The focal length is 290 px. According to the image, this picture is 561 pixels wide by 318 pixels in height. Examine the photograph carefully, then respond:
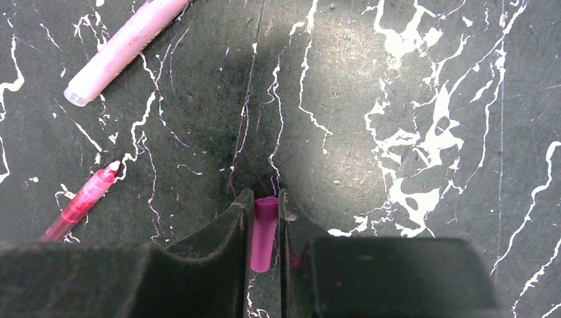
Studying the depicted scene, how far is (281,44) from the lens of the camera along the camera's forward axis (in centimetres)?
12.8

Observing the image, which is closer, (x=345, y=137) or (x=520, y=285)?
(x=345, y=137)

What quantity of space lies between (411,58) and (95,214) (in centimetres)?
18.1

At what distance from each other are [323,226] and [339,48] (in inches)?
3.60

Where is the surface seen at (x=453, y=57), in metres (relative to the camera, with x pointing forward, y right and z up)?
(0.129, 0.078, 0.047)

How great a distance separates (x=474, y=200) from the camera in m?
0.15

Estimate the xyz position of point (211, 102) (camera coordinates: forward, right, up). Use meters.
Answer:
(0.137, -0.033, 0.028)

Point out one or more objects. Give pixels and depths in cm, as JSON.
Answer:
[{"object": "magenta cap", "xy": [264, 232], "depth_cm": 15.0}, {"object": "red pen", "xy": [82, 202], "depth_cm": 14.5}, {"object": "pale pink pen", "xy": [122, 46], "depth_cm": 12.0}]

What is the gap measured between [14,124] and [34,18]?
5.3 cm

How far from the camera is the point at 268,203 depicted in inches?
5.66

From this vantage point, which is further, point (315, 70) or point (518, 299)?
point (518, 299)

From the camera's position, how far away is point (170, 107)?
0.453 ft

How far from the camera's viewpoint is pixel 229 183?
151 millimetres

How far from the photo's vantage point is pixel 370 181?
0.15 metres

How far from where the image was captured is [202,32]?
12.7 centimetres

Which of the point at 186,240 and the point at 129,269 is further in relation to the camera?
the point at 186,240

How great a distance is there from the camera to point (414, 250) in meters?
0.03

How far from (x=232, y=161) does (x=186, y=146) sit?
0.080 feet
